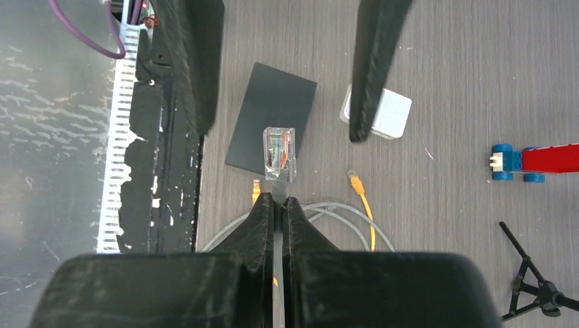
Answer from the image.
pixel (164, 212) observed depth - 42.5 centimetres
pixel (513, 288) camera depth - 49.8 centimetres
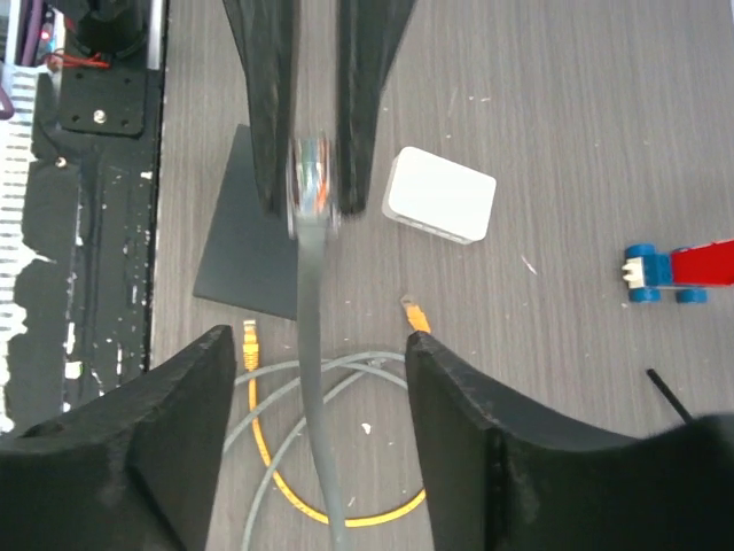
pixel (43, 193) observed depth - 39.7 centimetres
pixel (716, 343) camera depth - 59.2 centimetres
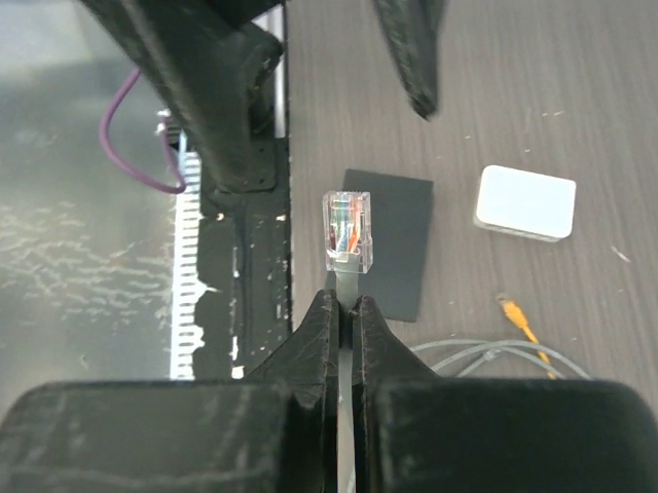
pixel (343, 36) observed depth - 58.0 centimetres
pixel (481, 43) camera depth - 56.3 centimetres
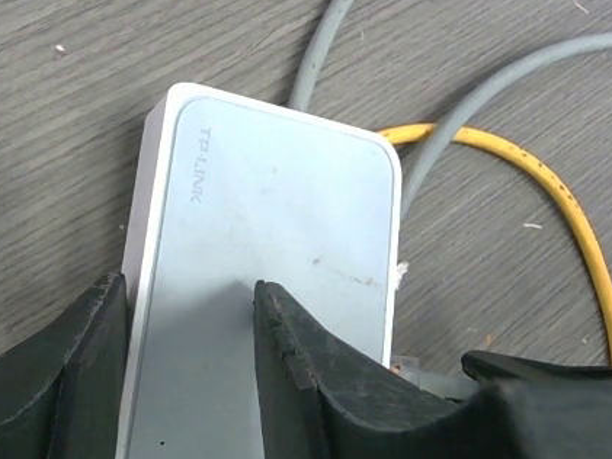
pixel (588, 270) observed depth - 26.9 centimetres
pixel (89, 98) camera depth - 16.9 centimetres
